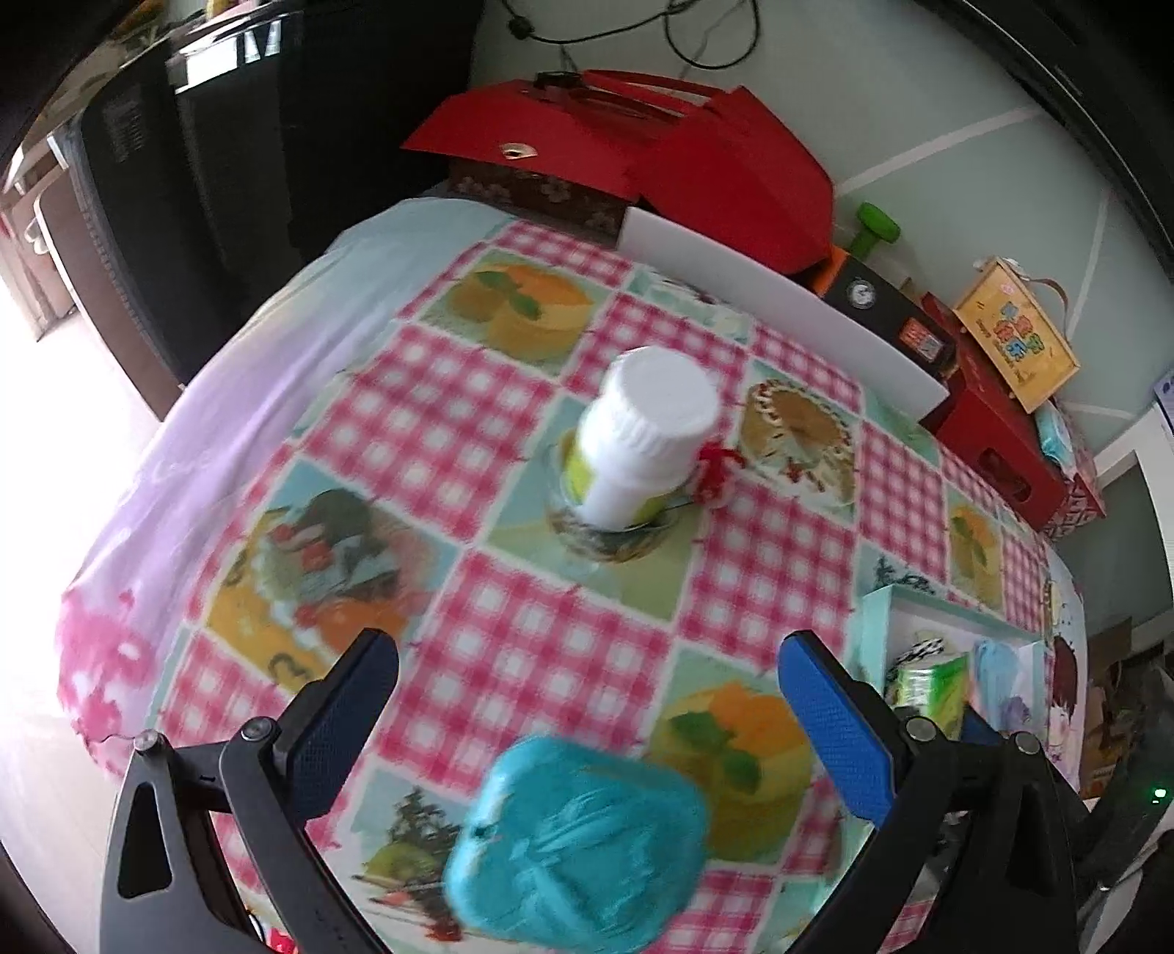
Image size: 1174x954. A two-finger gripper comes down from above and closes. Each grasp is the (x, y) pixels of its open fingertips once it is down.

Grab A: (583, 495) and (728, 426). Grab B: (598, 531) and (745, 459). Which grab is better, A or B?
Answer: A

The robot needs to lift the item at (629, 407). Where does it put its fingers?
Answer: [[575, 395], [714, 476]]

